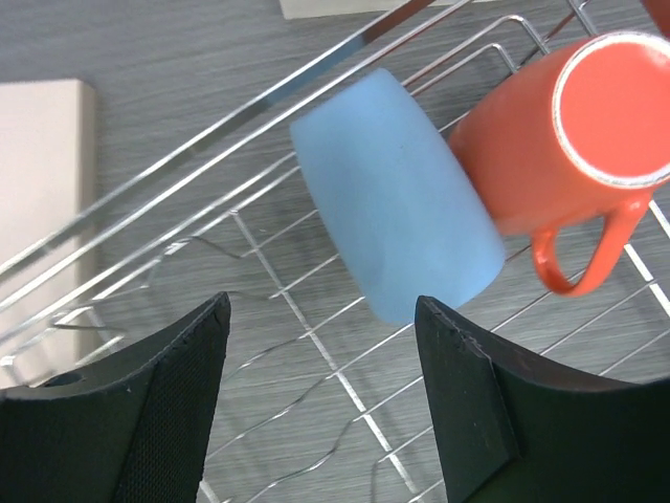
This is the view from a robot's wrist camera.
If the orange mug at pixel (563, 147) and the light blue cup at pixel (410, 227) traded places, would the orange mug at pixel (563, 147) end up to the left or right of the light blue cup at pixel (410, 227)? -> left
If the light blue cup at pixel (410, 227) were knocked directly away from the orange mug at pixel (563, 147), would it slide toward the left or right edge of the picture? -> left
